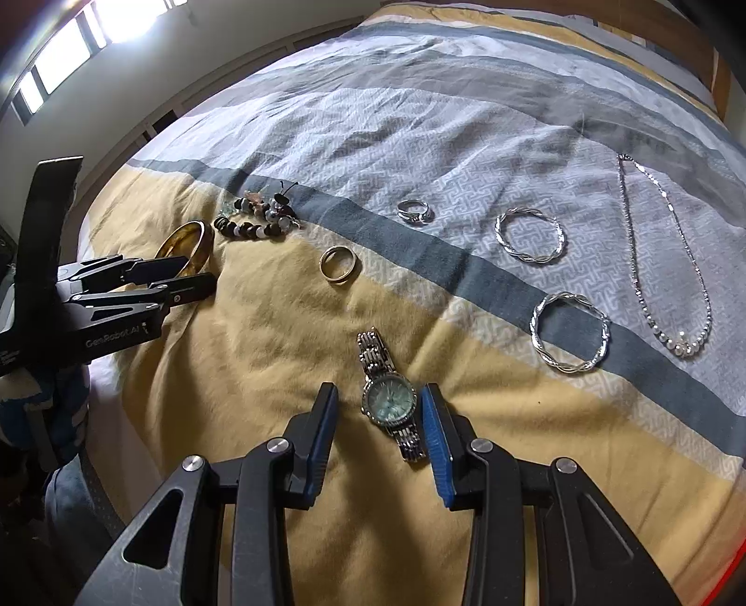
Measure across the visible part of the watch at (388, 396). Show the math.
Real size ≈ 2.3 cm
Endpoints: (363, 413), (410, 383)
Size in pixels = √((410 - 363)² + (413 - 383)²) = 56 px
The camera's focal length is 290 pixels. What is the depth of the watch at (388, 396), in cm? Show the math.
Distance = focal length · real size / size in pixels = 290 · 2.3 / 56 = 11.9 cm
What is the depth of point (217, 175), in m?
0.228
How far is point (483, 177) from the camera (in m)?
0.159
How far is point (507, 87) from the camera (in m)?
0.227
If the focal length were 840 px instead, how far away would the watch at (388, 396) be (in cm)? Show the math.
Distance = focal length · real size / size in pixels = 840 · 2.3 / 56 = 34.5 cm
